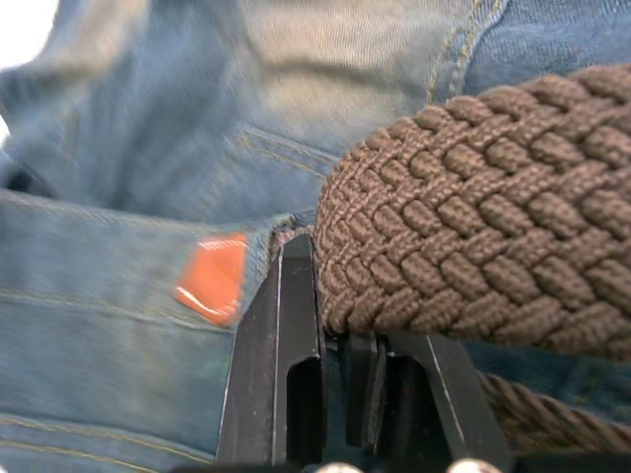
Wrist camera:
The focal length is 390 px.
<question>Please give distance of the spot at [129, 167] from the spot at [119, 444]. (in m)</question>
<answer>0.112</answer>
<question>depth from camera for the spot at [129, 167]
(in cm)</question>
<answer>17.4</answer>
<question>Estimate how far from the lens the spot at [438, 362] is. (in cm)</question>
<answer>6.2</answer>
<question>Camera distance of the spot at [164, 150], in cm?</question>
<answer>17.2</answer>
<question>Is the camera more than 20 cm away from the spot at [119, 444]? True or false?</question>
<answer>False.</answer>
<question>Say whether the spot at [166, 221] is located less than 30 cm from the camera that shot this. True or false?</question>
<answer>True.</answer>
